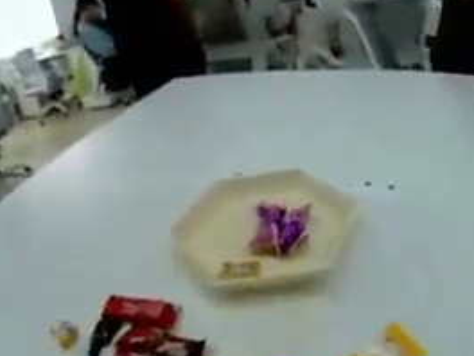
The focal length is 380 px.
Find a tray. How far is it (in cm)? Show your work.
Position in the image: (212, 232)
Edge pixels: (174, 245), (357, 216)
Apparent size = sqrt((357 - 174)**2 + (245 - 216)**2) = 185 px
Real size ~ 21.6 cm
Depth = focal length * real size / apparent size = 380 * 21.6 / 185 = 44.4 cm
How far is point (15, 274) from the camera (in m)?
0.494
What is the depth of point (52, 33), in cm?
512.6
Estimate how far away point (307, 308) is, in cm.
34.8
